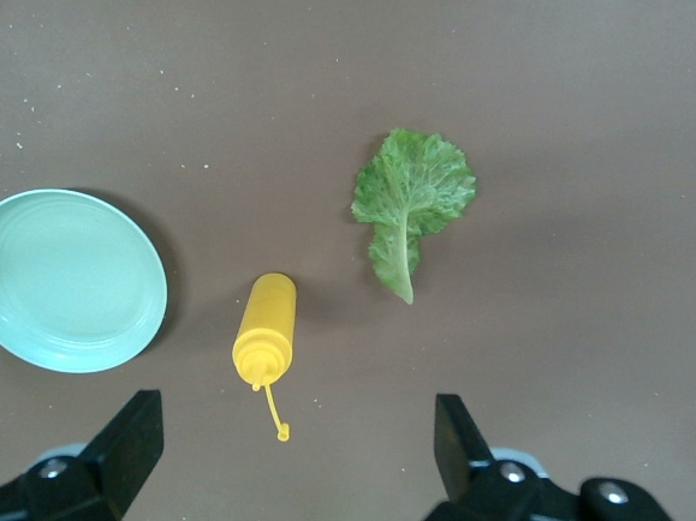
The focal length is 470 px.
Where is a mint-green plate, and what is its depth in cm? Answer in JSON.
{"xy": [64, 281], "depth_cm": 48.2}
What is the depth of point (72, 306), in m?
0.490
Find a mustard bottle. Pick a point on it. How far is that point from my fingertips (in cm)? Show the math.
Where the fingertips would meet: at (303, 404), depth: about 16.4 cm
Mustard bottle: at (262, 352), depth: about 35.1 cm
Forward = object depth - fingertip depth = 35.1 - 16.4 = 18.7 cm
Right of the fingertips: about -4.3 cm
Down from the fingertips: about 2.9 cm
Distance = sqrt(forward^2 + right^2 + down^2) = sqrt(18.7^2 + (-4.3)^2 + 2.9^2) = 19.4 cm
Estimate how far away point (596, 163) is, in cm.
47.9
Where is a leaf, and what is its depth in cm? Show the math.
Position in the image: (415, 187)
Edge pixels: (372, 259), (442, 140)
Apparent span = sqrt((442 - 372)^2 + (259 - 140)^2) = 138 px
Actual span: about 13.8 cm
Distance = focal length * actual span / apparent span = 470 * 13.8 / 138 = 47.0 cm
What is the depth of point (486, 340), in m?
0.531
